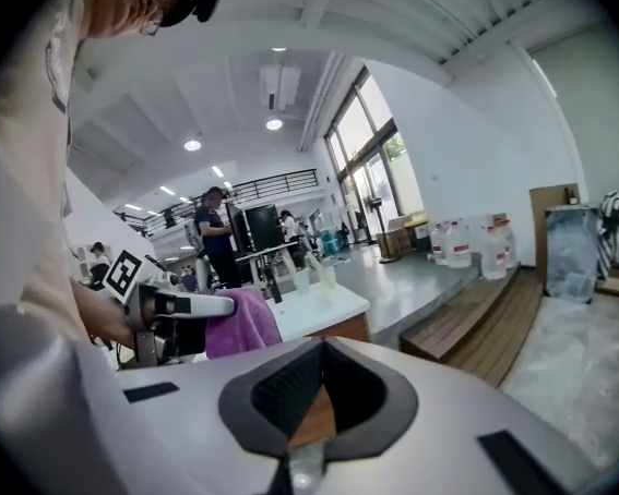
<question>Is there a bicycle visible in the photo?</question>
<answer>No</answer>
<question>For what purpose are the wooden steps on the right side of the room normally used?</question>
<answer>Walking up or down between levels</answer>
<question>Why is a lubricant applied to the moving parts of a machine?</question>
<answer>A lubricant reduces friction and wear between the moving parts.</answer>
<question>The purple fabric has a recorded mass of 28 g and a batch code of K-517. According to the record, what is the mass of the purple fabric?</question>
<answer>28 g</answer>
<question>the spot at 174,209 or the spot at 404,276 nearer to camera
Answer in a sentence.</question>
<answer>Comparing the spot at 174,209 and the spot at 404,276, the smaller distance from the camera belongs to the spot at 404,276.</answer>
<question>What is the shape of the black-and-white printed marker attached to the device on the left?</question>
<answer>Square</answer>
